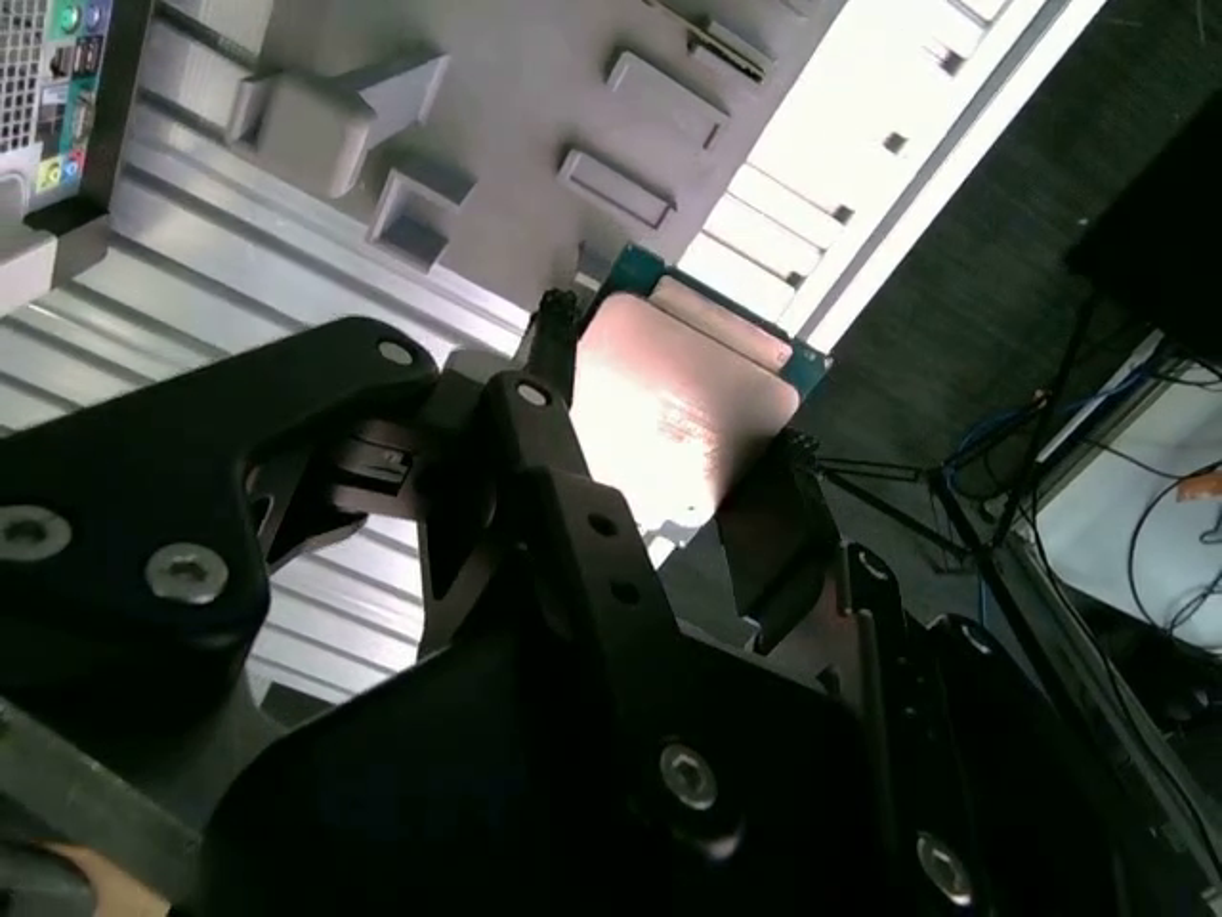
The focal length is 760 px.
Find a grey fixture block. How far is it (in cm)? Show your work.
Location: (663, 100)
Opposite edges: (611, 67), (715, 135)
Span in the image = √((715 − 611)² + (135 − 67)²) = 124 px
True span ≈ 5.5 cm
Depth = focal length × true span / span in the image = 760 × 5.5 / 124 = 33.7 cm
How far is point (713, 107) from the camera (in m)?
0.34
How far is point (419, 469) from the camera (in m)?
0.10
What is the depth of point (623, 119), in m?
0.35
